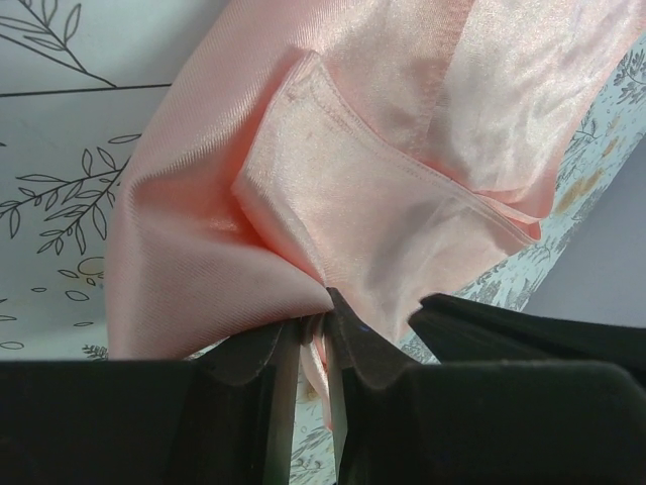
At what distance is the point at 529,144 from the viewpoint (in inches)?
9.43

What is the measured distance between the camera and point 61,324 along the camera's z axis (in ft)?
0.39

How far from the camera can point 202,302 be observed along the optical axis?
0.343 feet

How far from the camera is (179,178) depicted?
0.358ft

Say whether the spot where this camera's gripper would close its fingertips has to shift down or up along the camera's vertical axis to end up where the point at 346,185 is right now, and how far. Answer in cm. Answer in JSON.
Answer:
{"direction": "up", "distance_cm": 4.2}

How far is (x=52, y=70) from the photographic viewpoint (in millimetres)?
82

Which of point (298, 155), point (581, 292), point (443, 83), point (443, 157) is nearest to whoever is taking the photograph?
point (298, 155)

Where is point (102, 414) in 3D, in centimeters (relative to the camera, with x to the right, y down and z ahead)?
(-1.7, 1.3, 3.1)

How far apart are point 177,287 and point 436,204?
15.0 cm

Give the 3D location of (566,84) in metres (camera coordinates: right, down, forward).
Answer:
(0.146, -0.094, 0.226)

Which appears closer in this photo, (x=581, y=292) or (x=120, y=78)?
(x=120, y=78)

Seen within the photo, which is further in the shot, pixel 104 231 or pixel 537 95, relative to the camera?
pixel 537 95

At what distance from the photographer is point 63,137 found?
3.55 inches

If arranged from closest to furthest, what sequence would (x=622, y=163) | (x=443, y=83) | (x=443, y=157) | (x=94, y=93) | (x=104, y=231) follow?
(x=94, y=93) → (x=104, y=231) → (x=443, y=83) → (x=443, y=157) → (x=622, y=163)

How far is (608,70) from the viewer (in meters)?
0.25

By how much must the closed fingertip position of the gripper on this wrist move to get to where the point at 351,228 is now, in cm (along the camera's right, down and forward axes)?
(1.8, -2.6, 2.8)

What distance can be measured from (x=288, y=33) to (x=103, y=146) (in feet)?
0.19

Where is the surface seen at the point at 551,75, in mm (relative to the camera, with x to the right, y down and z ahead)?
(127, -92, 210)

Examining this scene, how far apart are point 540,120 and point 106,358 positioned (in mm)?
254

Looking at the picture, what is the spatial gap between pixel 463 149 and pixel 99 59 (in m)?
0.17

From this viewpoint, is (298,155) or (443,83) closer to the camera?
(298,155)

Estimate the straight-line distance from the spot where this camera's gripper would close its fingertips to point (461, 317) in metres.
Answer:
0.06

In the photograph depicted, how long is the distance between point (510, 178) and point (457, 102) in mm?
99

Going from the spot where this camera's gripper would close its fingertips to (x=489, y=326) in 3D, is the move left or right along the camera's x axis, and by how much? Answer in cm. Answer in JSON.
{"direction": "right", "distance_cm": 6.7}

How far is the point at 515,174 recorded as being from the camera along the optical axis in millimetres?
251

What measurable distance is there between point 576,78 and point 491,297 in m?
0.23

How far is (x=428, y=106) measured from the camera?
16.3 centimetres
